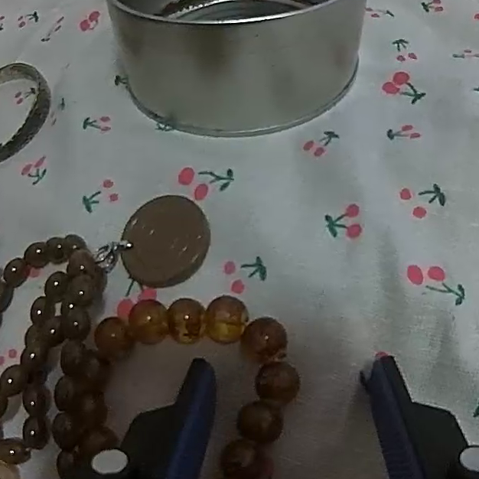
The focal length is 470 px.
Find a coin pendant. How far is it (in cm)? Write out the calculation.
Location: (167, 241)
Opposite edges: (122, 264), (207, 220)
Size in the image = √((207 - 122)² + (264 - 220)²) = 96 px
True size ≈ 2.9 cm
Depth = focal length × true size / size in the image = 470 × 2.9 / 96 = 14.2 cm
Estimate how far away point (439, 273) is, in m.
0.12
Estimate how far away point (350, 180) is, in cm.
14.1
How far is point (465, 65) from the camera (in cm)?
17.5
